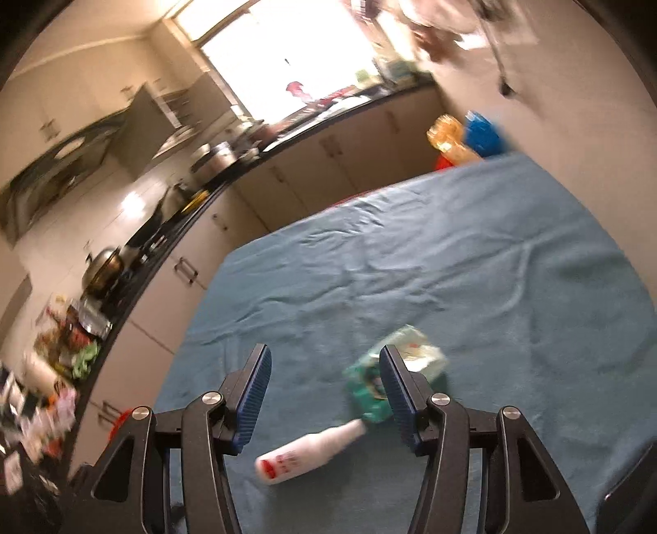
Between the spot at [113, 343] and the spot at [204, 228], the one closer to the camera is the spot at [113, 343].
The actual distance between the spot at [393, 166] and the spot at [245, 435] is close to 1.53 metres.
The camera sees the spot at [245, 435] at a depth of 0.07 metres.
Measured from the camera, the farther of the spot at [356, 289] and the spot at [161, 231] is the spot at [161, 231].
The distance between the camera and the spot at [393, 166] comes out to 1.33 metres.
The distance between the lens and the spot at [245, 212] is 1.65 metres.
